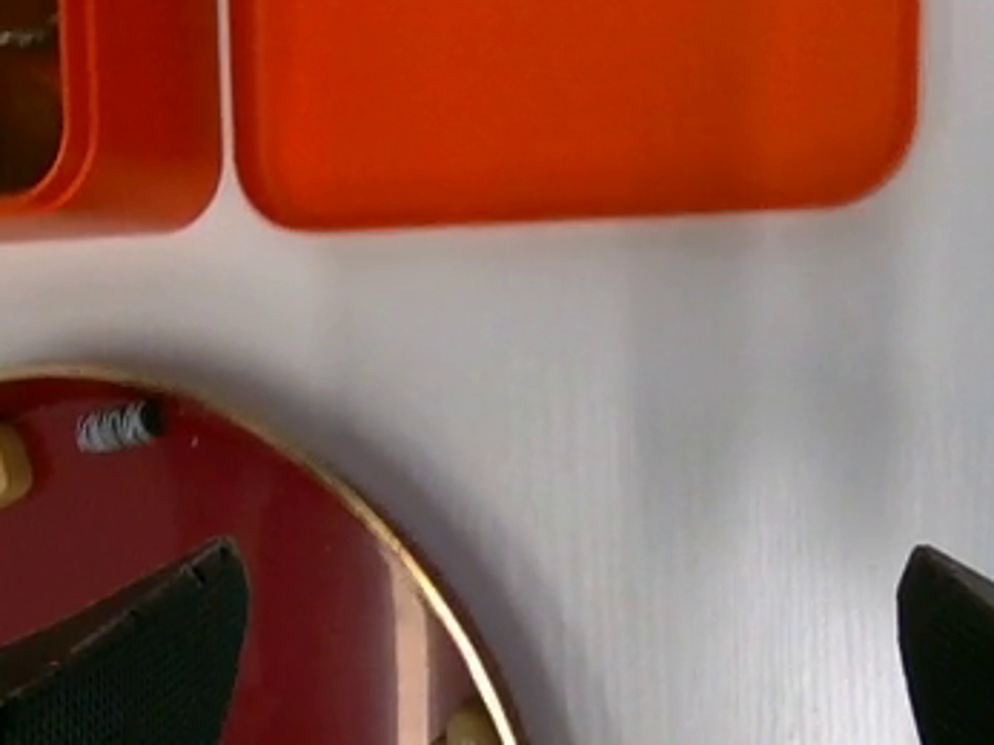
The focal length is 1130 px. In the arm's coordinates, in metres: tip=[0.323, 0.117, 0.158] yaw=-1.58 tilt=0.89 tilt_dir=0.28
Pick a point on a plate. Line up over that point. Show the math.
Plate: pixel (296, 614)
Where the gripper would land: (765, 488)
Offset right in the picture ≈ -0.137 m
Offset up in the picture ≈ -0.041 m
Picture right, in the arm's axes = (cos(yaw), sin(yaw)) = (cos(-1.58), sin(-1.58)) = (-0.009, -1.000)
Picture up, in the arm's axes = (-sin(yaw), cos(yaw)) = (1.000, -0.009)
Move = offset right × picture right + offset up × picture up = -0.137 × (-0.009, -1.000) + (-0.041) × (1.000, -0.009) = (-0.040, 0.137) m
Target = tip + move = (0.323, 0.117) + (-0.040, 0.137) = (0.283, 0.254) m
Distance to move = √((-0.040)² + 0.137²) = 0.143 m
Lined up before moving (within 0.02 m)? 0.143 ≥ 0.02, so no
